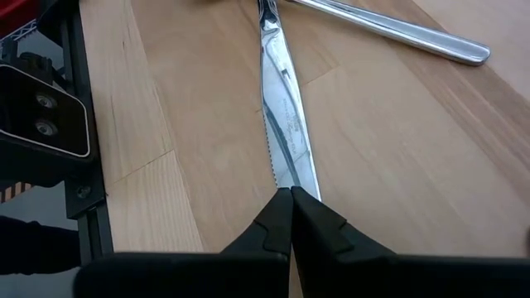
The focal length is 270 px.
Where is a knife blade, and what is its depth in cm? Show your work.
Position in the image: (284, 117)
Opposite edges: (263, 105), (300, 97)
Size in pixels = √((300 - 263)² + (105 - 97)²) = 38 px
Real size ≈ 1.8 cm
Distance = focal length × real size / size in pixels = 270 × 1.8 / 38 = 12.8 cm
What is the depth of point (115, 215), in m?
0.135
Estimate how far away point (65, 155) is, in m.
0.127
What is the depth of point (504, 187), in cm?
9.3
